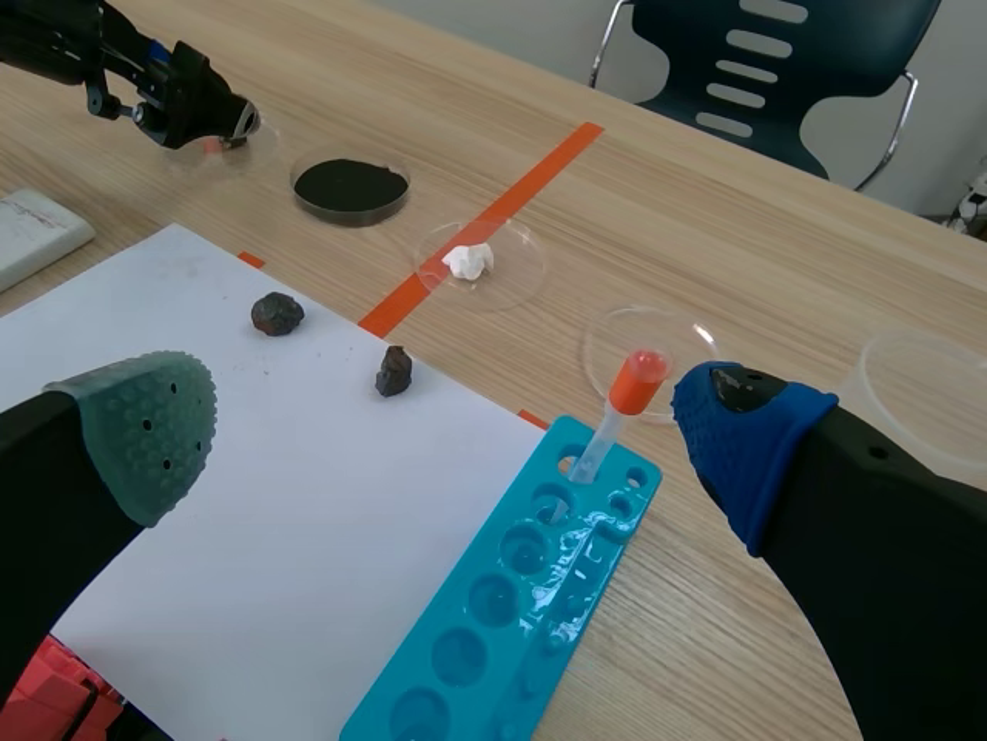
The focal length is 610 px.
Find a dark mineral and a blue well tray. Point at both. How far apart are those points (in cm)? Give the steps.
Dark mineral: pixel (275, 315), depth ≈ 35.3 cm
Blue well tray: pixel (478, 667), depth ≈ 19.7 cm
Gap across the image ≈ 18.0 cm
Depth gap = 35.3 - 19.7 = 15.6 cm
Total distance = √(gap across the image² + depth gap²) = √(18.0² + 15.6²) = 23.8 cm
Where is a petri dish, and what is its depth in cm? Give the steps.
Pixel: (515, 278)
Edges: (415, 268), (546, 264)
Span in the image = √((546 - 415)² + (268 - 264)²) = 131 px
Actual span ≈ 9.2 cm
Depth = focal length × actual span / span in the image = 610 × 9.2 / 131 = 42.8 cm
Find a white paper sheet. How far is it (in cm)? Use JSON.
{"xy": [252, 616], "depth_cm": 26.3}
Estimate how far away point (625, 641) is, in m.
0.273
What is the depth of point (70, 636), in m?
0.250
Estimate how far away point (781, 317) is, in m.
0.420
